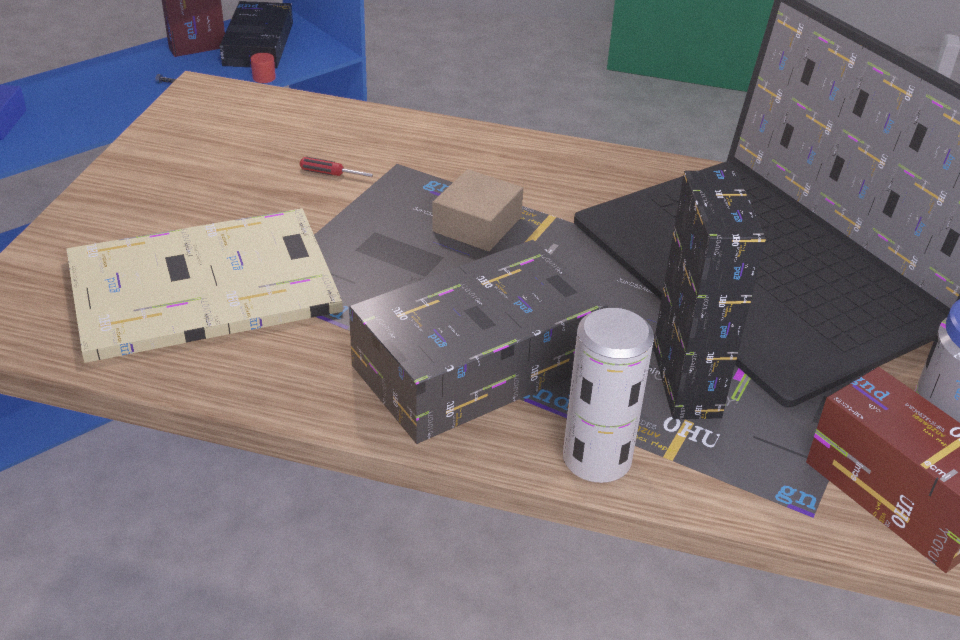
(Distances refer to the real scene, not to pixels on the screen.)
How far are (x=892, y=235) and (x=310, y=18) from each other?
1.349 meters

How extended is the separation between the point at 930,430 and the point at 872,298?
23.4 cm

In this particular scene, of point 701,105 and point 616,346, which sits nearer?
point 616,346

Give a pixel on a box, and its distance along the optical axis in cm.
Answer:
[470,338], 88.0 cm

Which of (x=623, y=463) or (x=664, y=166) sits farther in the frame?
(x=664, y=166)

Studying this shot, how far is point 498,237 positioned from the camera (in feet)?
3.557

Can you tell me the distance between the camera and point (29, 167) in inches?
67.08

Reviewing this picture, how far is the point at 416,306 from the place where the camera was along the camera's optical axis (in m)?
0.907

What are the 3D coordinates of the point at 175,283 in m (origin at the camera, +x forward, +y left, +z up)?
(1.004, 0.269, 0.032)

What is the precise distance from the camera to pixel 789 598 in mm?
1827

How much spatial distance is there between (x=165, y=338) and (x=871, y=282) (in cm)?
63.1

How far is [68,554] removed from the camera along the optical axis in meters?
1.842

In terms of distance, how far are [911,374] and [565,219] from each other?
0.354m

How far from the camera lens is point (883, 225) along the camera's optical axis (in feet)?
3.422

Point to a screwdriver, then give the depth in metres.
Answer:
(327, 167), 1.159 metres

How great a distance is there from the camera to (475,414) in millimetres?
901

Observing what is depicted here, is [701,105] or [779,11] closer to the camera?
[779,11]

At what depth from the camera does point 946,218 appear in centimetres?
98.5

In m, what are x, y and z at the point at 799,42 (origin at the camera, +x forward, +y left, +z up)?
(1.078, -0.303, 0.263)
